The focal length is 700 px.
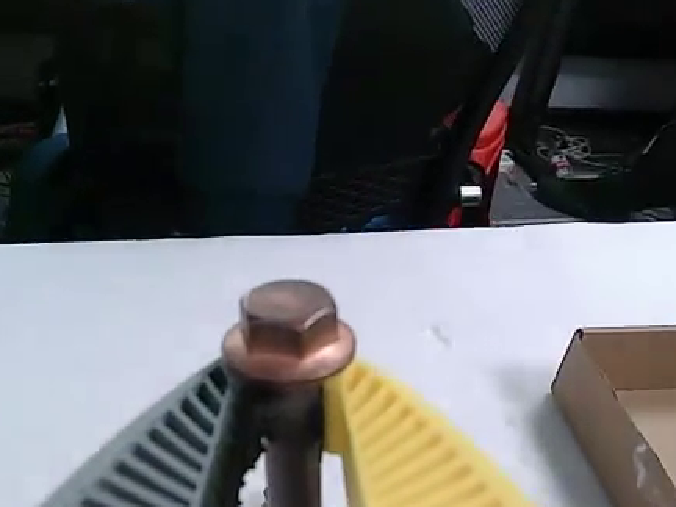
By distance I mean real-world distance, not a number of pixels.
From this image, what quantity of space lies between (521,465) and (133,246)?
295 mm

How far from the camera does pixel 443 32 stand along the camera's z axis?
0.644 m

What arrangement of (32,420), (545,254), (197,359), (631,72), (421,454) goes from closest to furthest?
(421,454) < (32,420) < (197,359) < (545,254) < (631,72)

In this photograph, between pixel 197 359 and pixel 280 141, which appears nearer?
pixel 197 359

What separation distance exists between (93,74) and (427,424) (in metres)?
0.554

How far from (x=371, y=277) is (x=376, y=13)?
0.230 metres

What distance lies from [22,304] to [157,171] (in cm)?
19.6

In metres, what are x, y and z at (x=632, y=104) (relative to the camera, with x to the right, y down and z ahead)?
(0.922, -0.468, 2.233)

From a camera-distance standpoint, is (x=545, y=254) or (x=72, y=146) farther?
(x=72, y=146)

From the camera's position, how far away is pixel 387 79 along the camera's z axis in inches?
26.07

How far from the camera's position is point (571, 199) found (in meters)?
1.858

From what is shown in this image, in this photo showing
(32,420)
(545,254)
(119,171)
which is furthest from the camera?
(119,171)

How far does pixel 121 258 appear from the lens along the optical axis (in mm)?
487

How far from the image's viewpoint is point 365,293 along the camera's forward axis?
0.490m

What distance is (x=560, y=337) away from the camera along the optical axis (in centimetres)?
47.8

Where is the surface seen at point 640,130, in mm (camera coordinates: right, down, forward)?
(968, -393, 2283)

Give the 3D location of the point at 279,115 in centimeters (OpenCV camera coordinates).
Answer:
(-4.4, -10.3, 52.3)

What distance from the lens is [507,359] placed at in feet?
1.490

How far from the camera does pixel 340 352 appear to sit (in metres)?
0.114

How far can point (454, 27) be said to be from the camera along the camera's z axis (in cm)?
64.4

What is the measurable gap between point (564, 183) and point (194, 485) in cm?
193.6

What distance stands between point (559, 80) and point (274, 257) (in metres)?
1.858

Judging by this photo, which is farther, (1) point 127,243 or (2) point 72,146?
(2) point 72,146
